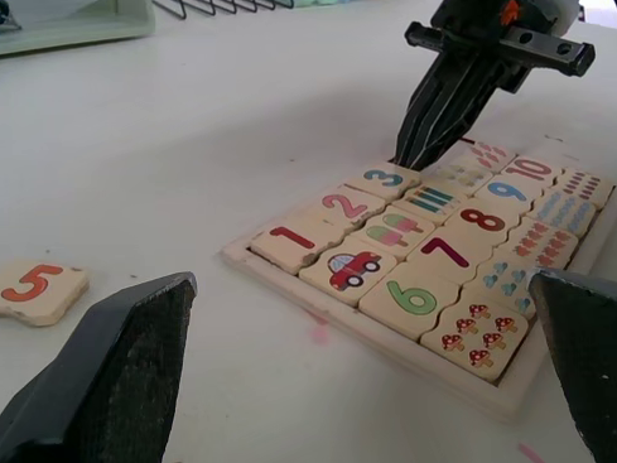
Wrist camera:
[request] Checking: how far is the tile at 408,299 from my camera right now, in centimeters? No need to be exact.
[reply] 19
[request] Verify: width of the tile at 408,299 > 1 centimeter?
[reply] Yes.
